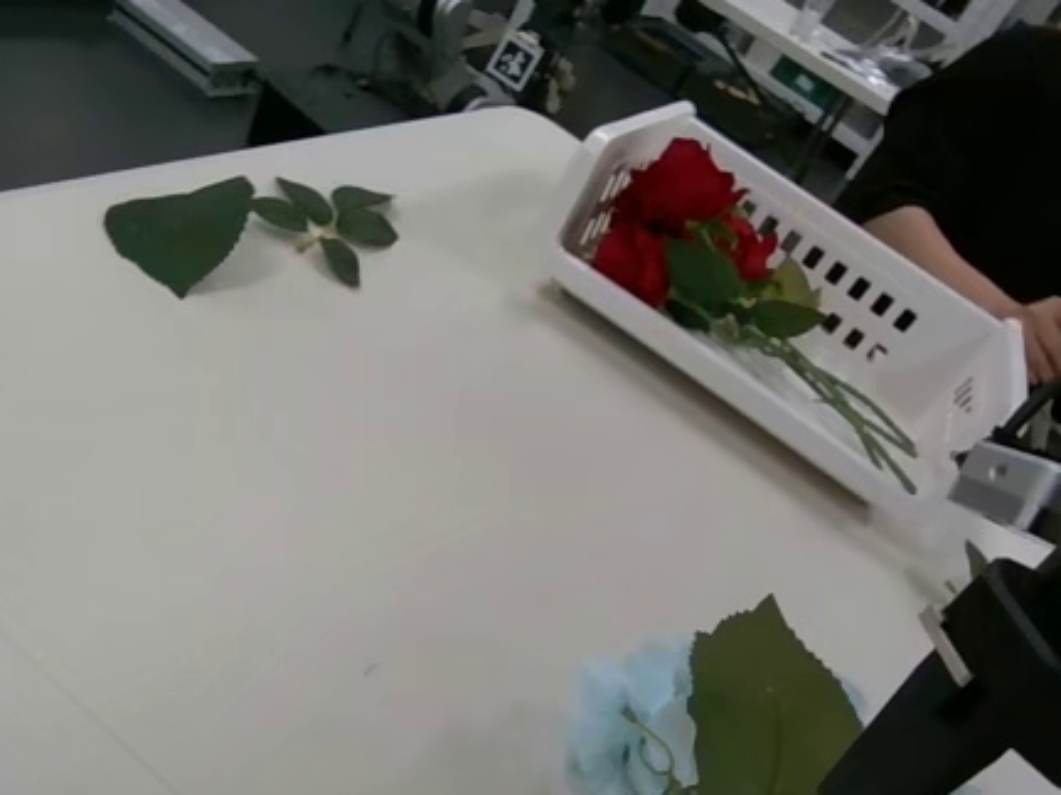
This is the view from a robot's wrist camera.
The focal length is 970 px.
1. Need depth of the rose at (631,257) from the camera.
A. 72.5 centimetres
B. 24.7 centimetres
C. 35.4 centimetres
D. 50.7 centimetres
A
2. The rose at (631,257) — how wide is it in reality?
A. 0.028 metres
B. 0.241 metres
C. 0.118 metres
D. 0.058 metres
D
